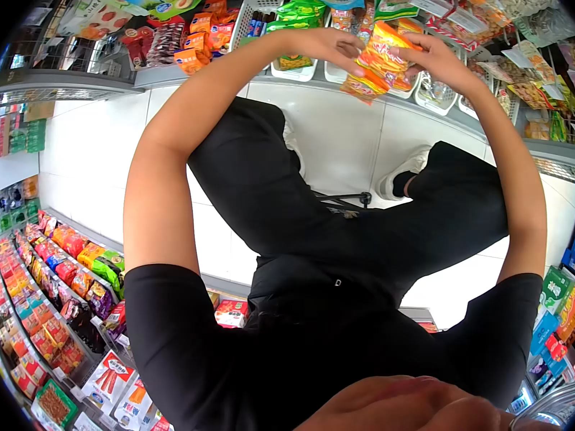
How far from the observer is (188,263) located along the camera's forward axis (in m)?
0.198

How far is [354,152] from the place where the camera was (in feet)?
2.449

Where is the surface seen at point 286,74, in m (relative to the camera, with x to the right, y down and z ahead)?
(-0.007, -0.404, 0.542)

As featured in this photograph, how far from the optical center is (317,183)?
2.490 ft

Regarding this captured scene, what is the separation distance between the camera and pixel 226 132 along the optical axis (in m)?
0.273

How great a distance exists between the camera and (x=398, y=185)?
24.87 inches

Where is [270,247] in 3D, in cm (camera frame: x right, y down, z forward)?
(-3.6, 6.7, 46.5)

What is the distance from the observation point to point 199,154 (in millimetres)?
285

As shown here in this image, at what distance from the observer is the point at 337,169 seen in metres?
0.746

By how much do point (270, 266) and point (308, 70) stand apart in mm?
566

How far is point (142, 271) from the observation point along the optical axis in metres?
0.167

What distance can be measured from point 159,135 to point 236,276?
84.6 centimetres

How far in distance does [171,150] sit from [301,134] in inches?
23.00

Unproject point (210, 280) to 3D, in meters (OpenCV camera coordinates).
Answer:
(-0.342, 0.287, 0.907)

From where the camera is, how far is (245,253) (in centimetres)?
92.6
